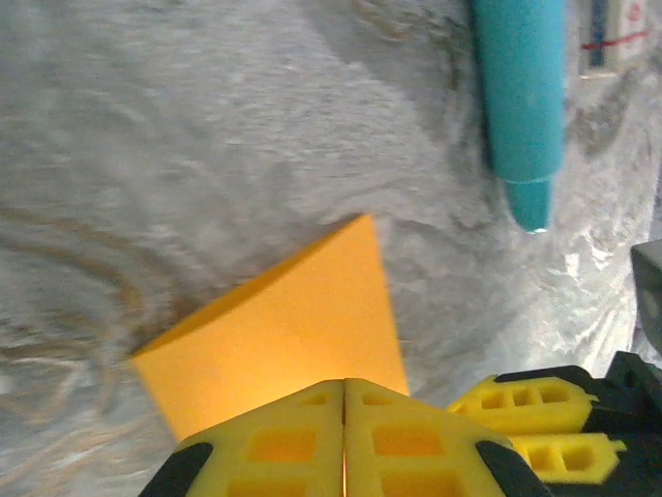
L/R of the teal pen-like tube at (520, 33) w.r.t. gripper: Right.
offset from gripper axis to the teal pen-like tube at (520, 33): Right: 7.3 centimetres / up: 8.0 centimetres.
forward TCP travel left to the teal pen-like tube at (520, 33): 11.9 centimetres.
